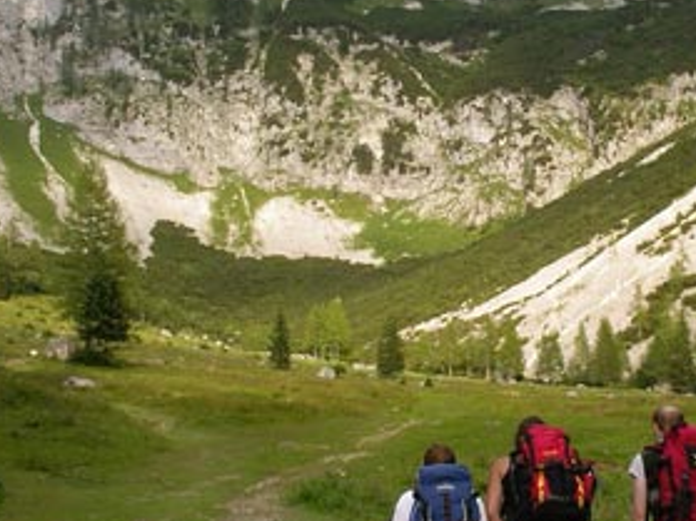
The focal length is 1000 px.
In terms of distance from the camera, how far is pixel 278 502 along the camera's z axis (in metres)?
33.5

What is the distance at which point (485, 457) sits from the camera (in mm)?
43078

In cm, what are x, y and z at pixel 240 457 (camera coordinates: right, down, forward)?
(-484, 902, 4665)

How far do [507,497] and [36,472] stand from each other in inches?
1118

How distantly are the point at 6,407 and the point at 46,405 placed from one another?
7.48 feet

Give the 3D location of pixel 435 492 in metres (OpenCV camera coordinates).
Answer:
(1.01, 2.63, 11.44)

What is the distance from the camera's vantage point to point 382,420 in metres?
67.3

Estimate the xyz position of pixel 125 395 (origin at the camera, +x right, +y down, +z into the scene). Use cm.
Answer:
(-1373, 837, 6374)

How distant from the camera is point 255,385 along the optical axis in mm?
77998

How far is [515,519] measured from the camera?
11896 mm

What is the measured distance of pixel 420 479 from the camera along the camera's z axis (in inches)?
457

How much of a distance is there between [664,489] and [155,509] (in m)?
21.8

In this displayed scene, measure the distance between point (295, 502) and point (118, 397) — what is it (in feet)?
106

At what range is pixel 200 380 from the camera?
75320 mm

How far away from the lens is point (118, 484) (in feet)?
121

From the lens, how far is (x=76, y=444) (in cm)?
4295
